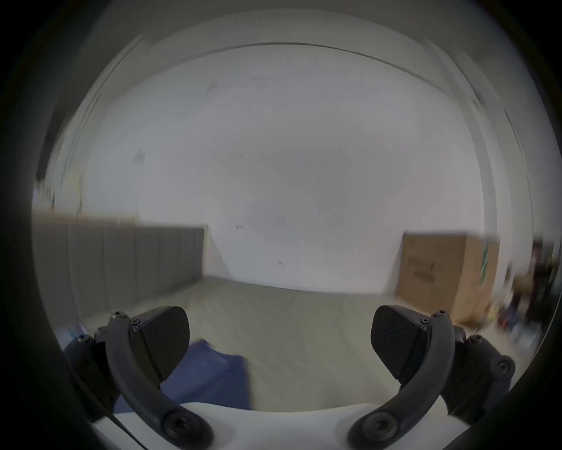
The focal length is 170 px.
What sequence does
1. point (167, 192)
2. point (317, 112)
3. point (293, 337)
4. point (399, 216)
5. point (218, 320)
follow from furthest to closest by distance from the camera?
point (167, 192)
point (317, 112)
point (399, 216)
point (218, 320)
point (293, 337)

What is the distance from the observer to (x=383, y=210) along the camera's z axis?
3.557 ft

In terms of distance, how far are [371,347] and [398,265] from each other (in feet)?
2.803

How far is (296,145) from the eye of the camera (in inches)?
46.74

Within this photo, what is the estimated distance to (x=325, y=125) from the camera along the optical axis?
46.18 inches

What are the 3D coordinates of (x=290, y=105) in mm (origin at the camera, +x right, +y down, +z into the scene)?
(81, -1069, 1222)

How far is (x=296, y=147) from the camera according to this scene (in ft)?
3.893

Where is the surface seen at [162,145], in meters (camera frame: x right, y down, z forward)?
(-1.291, -0.866, 1.355)

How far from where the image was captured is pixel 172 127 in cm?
136.0

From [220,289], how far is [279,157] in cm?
106.0

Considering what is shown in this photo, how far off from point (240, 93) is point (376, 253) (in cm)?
190.0

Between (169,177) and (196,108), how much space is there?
82.1 centimetres

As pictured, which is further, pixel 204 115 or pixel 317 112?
pixel 204 115

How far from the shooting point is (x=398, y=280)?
1.034m

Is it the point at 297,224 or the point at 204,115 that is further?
the point at 204,115

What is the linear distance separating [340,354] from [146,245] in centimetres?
88.6

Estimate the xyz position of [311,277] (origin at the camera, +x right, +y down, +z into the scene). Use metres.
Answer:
(0.211, 0.366, 1.113)

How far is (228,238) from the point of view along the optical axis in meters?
1.196

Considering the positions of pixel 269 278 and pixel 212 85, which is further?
pixel 212 85

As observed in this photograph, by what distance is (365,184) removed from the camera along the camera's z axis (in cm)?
111.1

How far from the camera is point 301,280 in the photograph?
3.674 feet

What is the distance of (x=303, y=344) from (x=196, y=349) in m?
0.373

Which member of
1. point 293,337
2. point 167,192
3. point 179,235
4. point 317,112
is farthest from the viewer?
point 167,192
